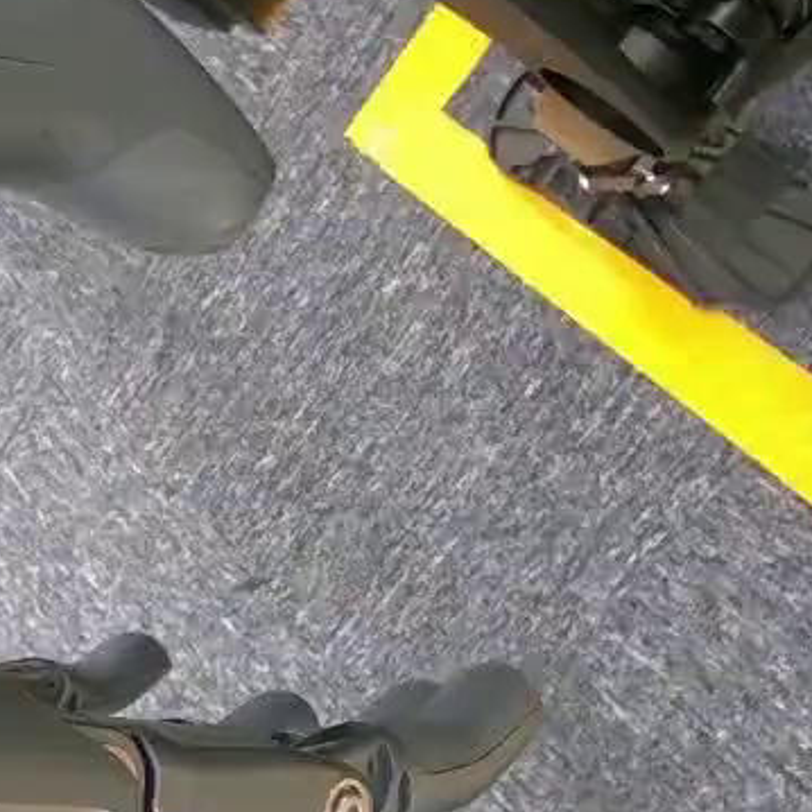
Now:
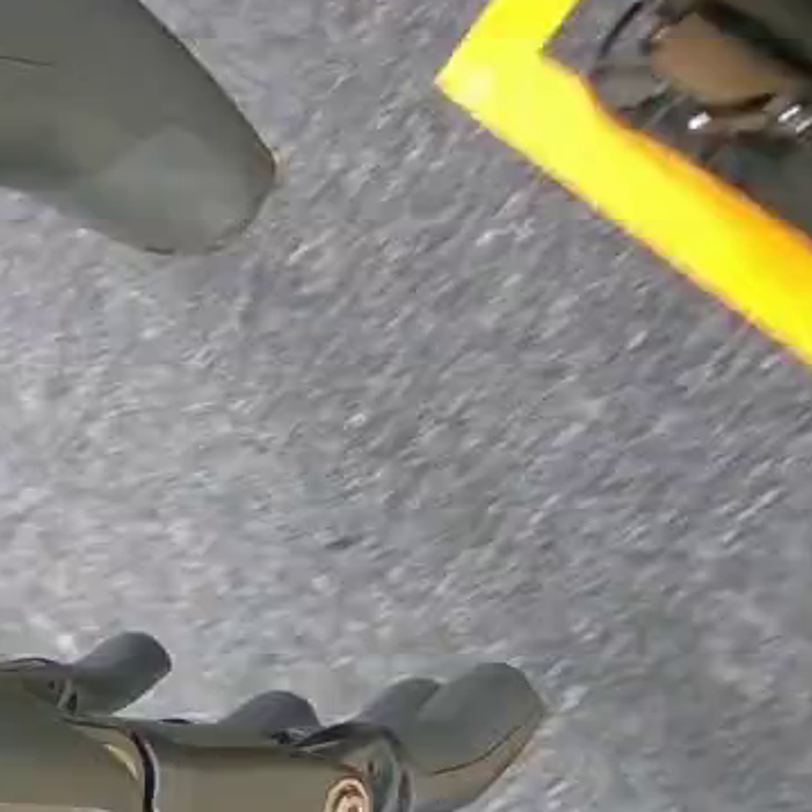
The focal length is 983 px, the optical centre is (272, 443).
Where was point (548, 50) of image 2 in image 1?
[450, 109]
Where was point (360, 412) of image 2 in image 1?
[269, 455]
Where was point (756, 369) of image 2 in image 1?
[643, 418]
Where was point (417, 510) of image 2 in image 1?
[322, 552]
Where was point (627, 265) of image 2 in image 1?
[523, 316]
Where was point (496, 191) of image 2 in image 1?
[400, 241]
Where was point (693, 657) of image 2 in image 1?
[585, 698]
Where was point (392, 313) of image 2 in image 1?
[300, 358]
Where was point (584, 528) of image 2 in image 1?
[482, 571]
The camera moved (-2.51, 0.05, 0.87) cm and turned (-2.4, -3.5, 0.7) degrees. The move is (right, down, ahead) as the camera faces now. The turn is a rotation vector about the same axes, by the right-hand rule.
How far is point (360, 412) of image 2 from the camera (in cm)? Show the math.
In image 1: (269, 455)
Lens distortion: small
Without the rotation = (269, 455) rotated by (2.4, 3.5, -0.7) degrees = (329, 413)
Parallax in x = 329 - 360 = -31 px
Pixels from centre = 329 - 272 = 57 px
Depth = (focal length × move right - pixels from centre × move ahead) / parallax = (983 × (-2.51) - 57 × 0.87) / (-31) = (-2467.33 - 49.59) / (-31) = -2516.92 / (-31) = 81.2 cm
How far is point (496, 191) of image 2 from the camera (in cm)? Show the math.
In image 1: (400, 241)
Lens distortion: small
Without the rotation = (400, 241) rotated by (2.4, 3.5, -0.7) degrees = (460, 193)
Parallax in x = 460 - 496 = -36 px
Pixels from centre = 460 - 272 = 188 px
Depth = (focal length × move right - pixels from centre × move ahead) / parallax = (983 × (-2.51) - 188 × 0.87) / (-36) = (-2467.33 - 163.56) / (-36) = -2630.89 / (-36) = 73.1 cm
